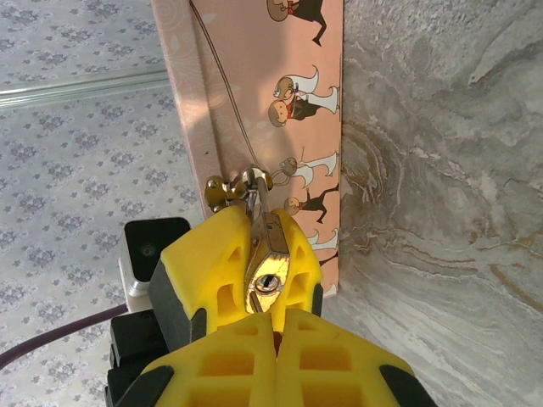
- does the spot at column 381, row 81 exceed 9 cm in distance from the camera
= yes
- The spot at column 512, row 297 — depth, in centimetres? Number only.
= 10.4
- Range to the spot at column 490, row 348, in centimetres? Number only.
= 11.8
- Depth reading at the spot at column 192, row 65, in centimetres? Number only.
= 14.2
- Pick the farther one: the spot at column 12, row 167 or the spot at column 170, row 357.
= spot at column 12, row 167
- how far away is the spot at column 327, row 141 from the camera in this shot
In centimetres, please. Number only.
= 18.7
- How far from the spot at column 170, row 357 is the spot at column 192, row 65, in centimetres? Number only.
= 11.8
